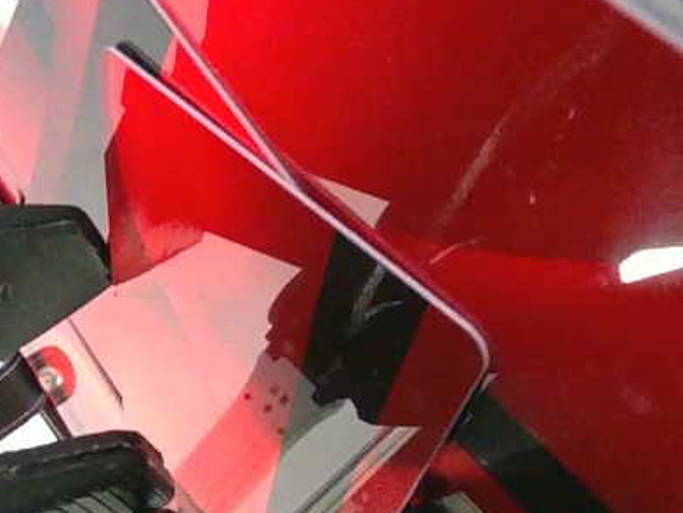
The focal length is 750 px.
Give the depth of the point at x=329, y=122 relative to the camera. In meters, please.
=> About 0.064 meters.
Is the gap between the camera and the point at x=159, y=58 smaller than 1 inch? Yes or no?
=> No.
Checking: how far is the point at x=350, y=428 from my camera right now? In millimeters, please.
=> About 90 millimeters.
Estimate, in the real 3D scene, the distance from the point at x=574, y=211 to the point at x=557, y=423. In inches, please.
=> About 0.8 inches.
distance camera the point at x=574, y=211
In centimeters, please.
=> About 5.1 centimeters.
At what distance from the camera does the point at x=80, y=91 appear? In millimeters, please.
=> About 97 millimeters.
